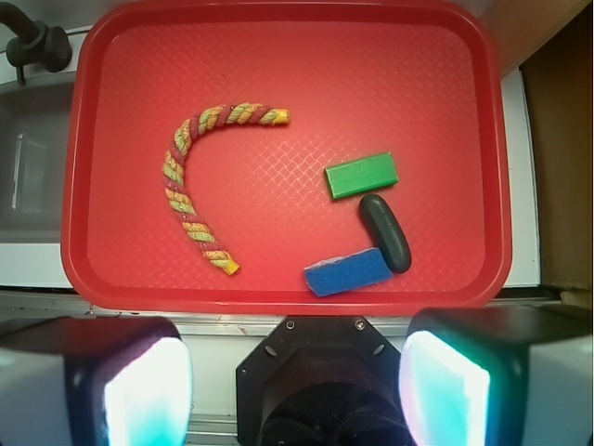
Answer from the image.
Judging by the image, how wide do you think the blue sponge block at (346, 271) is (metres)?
The blue sponge block at (346, 271): about 0.029 m.

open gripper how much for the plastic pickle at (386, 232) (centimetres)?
Close to 2.4 cm.

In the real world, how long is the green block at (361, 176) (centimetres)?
About 6.2 cm, I think.

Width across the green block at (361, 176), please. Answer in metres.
The green block at (361, 176): about 0.029 m.

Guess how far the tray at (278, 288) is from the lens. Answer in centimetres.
27.7 cm.

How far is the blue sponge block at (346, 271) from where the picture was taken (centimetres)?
Its depth is about 25.5 cm.

